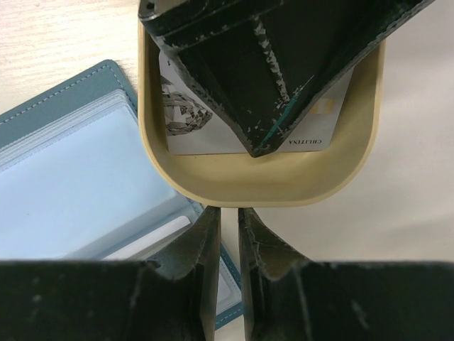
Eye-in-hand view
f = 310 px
Could you tell me how far to the left or right the tan tray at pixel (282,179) is from the fingers? Give it in m.
right: 0.028
For this frame, decide whether the end effector is aligned with the blue card holder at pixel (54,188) to within 0.05 m.
no
How far forward of the tool tip is the tan tray, along the tool axis? Give it in m. Digits only.
0.015
How far ahead, along the approach direction, is the blue card holder from the gripper fingers? Give it in m. Digits only.
0.007
